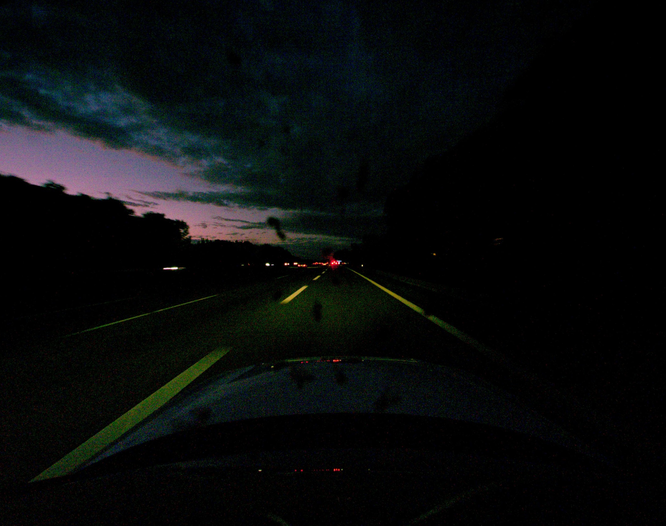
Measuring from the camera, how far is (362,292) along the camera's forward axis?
12422 mm

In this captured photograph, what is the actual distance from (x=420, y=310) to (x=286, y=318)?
404cm

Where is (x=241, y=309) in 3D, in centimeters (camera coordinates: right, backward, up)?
(-318, -820, -156)

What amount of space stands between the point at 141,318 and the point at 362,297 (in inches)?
291

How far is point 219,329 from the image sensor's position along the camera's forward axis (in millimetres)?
5836

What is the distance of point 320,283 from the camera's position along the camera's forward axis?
59.0ft

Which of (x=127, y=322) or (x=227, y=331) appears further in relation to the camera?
(x=127, y=322)

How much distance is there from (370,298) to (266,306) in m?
4.06

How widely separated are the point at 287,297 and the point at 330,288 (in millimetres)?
3843

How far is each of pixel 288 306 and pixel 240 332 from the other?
3.19 m

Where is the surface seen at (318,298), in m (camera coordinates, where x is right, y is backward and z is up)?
(-0.79, -10.54, -1.53)

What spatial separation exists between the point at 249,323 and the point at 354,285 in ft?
32.4

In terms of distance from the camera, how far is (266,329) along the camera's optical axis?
5.68m

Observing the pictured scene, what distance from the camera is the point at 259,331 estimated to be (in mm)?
5571

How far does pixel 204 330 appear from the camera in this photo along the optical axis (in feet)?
18.8

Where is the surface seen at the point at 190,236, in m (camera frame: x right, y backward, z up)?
(-44.63, -75.59, 7.42)

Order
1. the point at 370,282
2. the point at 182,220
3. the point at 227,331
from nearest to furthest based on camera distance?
the point at 227,331 < the point at 370,282 < the point at 182,220

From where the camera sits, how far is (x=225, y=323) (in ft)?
21.0

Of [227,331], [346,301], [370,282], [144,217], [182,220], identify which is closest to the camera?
[227,331]

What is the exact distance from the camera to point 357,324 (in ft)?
20.0

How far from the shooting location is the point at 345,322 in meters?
6.29

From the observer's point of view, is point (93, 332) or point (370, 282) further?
point (370, 282)

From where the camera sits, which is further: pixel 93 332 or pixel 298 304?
pixel 298 304
